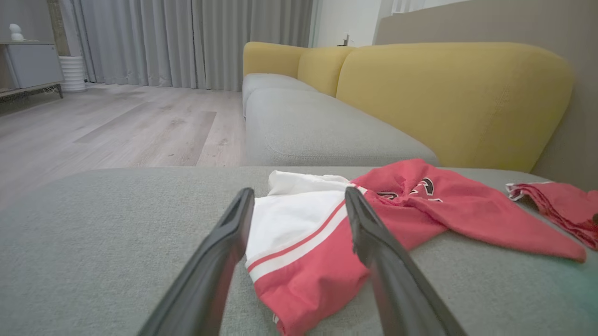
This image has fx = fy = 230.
Which is farther away in this picture, the spot at pixel <203, 39> or the spot at pixel <311, 132>?
the spot at pixel <203, 39>
Depth of the spot at pixel <175, 108> from the viewer? Give it in centimeters.
216 cm
So how far away from us is the spot at pixel <89, 279> in this picture? Give it in centimeters.
18 cm
What's the camera depth reading for the spot at pixel <475, 170>? Give it in centimeters.
54 cm
Determine whether the spot at pixel <264, 17> is positioned at a distance of less than 380 cm from the camera. True or false?
true
How far is the spot at pixel <475, 170> from the spot at pixel <143, 270>? Give it in centimeters.
67 cm
distance from camera to the spot at pixel <143, 270>? Give it in centimeters.
19 cm
